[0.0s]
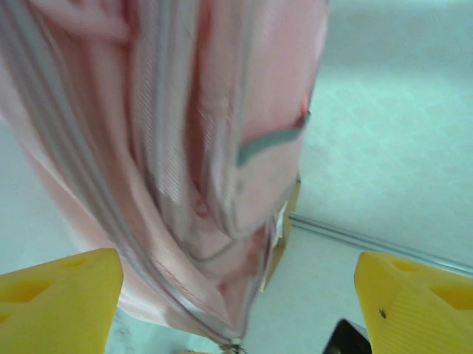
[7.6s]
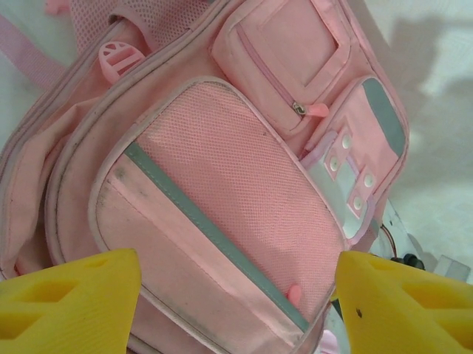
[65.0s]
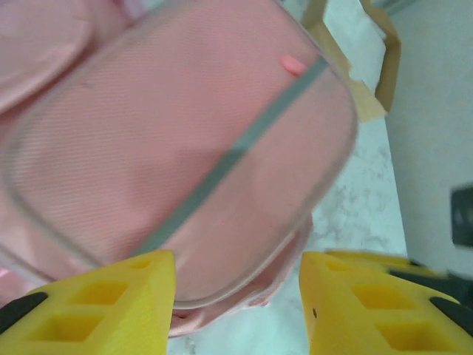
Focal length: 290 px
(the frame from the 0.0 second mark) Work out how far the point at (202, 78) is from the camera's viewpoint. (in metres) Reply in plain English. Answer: As far as I can tell, the point at (202, 78) is 0.113 meters from the camera.
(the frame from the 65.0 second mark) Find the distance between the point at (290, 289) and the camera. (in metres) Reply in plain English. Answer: From where the picture was taken, the point at (290, 289) is about 0.380 meters away.
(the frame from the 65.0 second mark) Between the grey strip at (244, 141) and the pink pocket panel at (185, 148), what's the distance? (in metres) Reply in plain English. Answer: The vector from the grey strip at (244, 141) to the pink pocket panel at (185, 148) has a length of 0.039 meters.
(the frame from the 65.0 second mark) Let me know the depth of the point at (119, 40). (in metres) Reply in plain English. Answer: The range from the camera to the point at (119, 40) is 0.163 meters.
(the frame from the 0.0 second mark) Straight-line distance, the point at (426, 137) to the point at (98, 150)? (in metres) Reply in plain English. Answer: The real-world distance between the point at (426, 137) and the point at (98, 150) is approximately 0.545 meters.
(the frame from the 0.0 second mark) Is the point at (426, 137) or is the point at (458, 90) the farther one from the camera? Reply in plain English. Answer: Given the point at (426, 137) and the point at (458, 90), the farther one from the lens is the point at (426, 137).
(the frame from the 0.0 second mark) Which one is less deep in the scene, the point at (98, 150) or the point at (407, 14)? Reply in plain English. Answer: Between the point at (98, 150) and the point at (407, 14), the one that comes first in depth is the point at (98, 150).
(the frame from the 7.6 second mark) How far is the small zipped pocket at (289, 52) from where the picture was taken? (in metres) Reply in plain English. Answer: From where the picture was taken, the small zipped pocket at (289, 52) is about 0.267 meters away.
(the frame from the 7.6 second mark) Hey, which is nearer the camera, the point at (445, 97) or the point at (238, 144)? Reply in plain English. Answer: The point at (445, 97) and the point at (238, 144) differ in depth, and the closer of them is the point at (238, 144).
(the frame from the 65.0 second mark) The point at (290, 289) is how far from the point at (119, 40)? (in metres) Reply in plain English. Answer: Straight-line distance, the point at (119, 40) to the point at (290, 289): 0.343 meters.
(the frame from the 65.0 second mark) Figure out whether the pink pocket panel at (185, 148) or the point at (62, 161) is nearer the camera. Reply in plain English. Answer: Looking at the point at (62, 161) and the pink pocket panel at (185, 148), the camera sits closer to the point at (62, 161).
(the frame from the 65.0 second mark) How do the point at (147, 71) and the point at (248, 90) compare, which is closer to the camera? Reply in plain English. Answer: Of the point at (147, 71) and the point at (248, 90), the shallower in depth is the point at (147, 71).
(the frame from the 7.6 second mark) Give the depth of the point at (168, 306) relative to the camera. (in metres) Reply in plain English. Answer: The distance between the camera and the point at (168, 306) comes out to 0.177 meters.
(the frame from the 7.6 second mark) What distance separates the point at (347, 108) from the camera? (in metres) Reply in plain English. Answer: The distance from the camera to the point at (347, 108) is 0.308 meters.
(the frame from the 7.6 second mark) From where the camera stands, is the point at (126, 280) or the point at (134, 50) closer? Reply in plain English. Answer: In the comparison between the point at (126, 280) and the point at (134, 50), the closer to the camera is the point at (126, 280).
